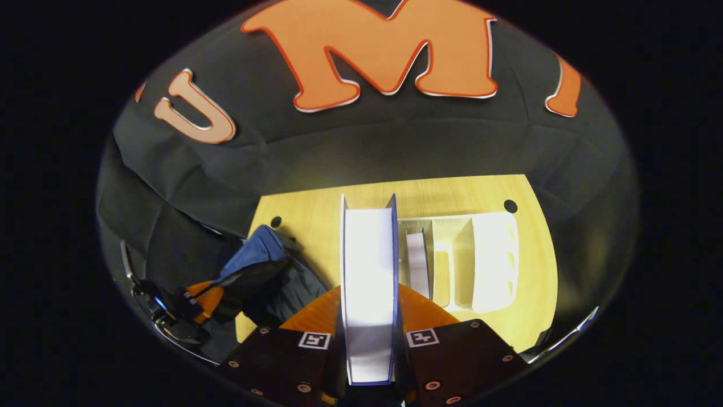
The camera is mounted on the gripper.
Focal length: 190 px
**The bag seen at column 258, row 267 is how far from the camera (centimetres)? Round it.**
36

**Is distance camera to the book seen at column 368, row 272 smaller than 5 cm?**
No.

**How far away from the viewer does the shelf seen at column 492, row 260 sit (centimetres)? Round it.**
29

